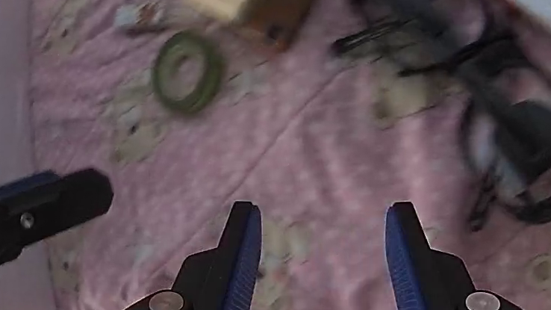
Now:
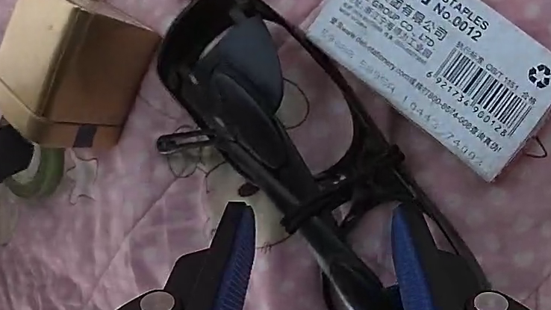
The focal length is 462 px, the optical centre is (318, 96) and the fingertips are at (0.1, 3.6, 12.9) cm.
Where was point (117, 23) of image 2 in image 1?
out of view
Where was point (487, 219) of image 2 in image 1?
out of view
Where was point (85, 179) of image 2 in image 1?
[251, 82]
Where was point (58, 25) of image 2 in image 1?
out of view
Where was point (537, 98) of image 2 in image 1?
out of view
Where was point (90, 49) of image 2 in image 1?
out of view
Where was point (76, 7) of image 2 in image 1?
out of view
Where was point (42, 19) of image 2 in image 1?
out of view
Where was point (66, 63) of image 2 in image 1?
out of view
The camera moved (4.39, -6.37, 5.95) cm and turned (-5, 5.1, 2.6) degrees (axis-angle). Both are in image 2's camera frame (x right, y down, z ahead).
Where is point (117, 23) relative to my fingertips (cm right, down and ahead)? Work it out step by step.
Match in image 1: out of view, so can't triangulate
Depth by eye: about 15.0 cm
Right of the camera: about -7.0 cm
Down from the camera: about -2.6 cm
Offset = (right, down, depth) - fingertips = (-7.0, -2.6, 15.0) - (0.1, 3.6, 12.9) = (-7.1, -6.2, 2.1) cm
Between the fingers? no
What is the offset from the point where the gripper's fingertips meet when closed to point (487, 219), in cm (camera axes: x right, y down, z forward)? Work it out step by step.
Match in image 1: out of view, so can't triangulate
Depth by eye: about 12.9 cm
Right of the camera: about 5.1 cm
Down from the camera: about 3.7 cm
Offset = (right, down, depth) - fingertips = (5.1, 3.7, 12.9) - (0.1, 3.6, 12.9) = (5.0, 0.1, 0.0) cm
Between the fingers? maybe
